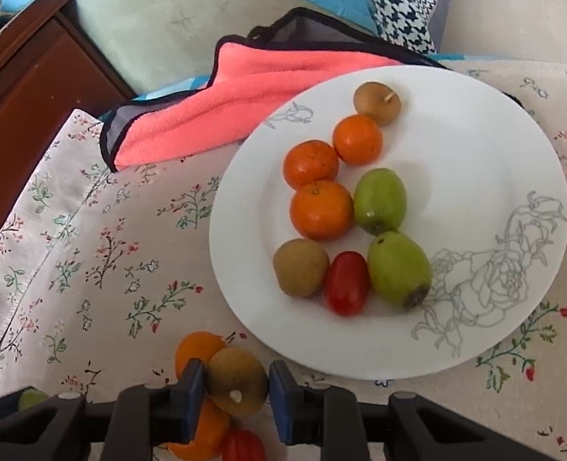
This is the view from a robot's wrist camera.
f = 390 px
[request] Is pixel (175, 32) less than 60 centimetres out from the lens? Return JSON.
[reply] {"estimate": true}
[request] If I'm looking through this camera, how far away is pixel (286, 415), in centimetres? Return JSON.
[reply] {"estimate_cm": 9}
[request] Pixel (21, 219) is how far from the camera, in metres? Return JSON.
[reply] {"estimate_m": 0.32}
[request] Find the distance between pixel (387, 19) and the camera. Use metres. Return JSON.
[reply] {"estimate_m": 0.36}
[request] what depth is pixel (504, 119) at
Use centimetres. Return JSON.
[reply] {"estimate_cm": 20}
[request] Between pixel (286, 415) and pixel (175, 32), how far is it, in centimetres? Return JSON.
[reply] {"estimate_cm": 39}
